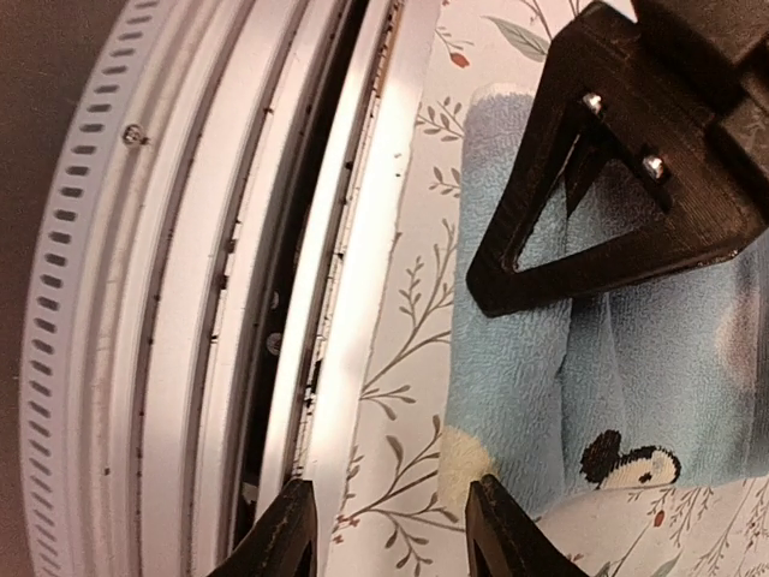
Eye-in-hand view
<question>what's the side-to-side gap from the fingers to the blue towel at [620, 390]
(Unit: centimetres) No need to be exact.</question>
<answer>8 to the right</answer>
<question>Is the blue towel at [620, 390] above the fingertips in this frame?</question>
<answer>Yes</answer>
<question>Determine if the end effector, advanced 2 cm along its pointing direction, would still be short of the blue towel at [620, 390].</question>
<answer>Yes</answer>
